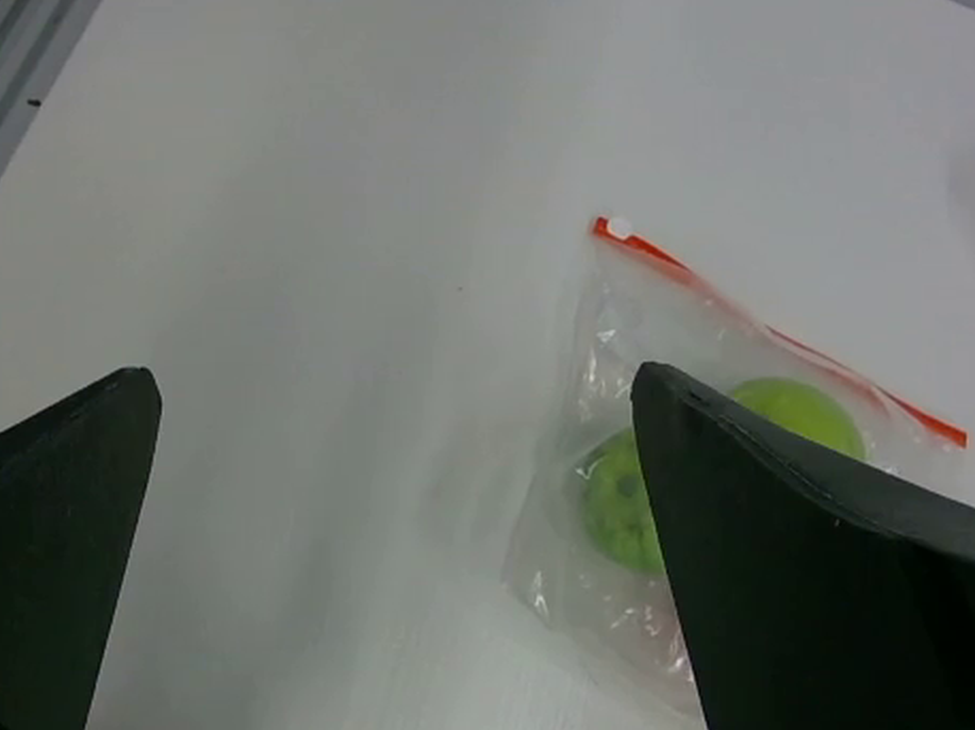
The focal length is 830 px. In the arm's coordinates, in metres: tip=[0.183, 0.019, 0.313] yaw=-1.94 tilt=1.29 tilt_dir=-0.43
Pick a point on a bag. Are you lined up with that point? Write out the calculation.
Bag: pixel (656, 322)
Spot straight below the gripper: (271, 550)
Error right in the image ≈ 0.228 m
Error up in the image ≈ 0.140 m
Image right, in the arm's axes = (cos(yaw), sin(yaw)) = (cos(-1.94), sin(-1.94)) = (-0.361, -0.933)
Image up, in the arm's axes = (-sin(yaw), cos(yaw)) = (0.933, -0.361)
Move = error right × image right + error up × image up = 0.228 × (-0.361, -0.933) + 0.140 × (0.933, -0.361) = (0.048, -0.263) m
Target = tip + move = (0.183, 0.019) + (0.048, -0.263) = (0.231, -0.244) m
Length of the move = √(0.048² + (-0.263)²) = 0.267 m
Lined up (within 0.02 m)? 0.267 ≥ 0.02, so no
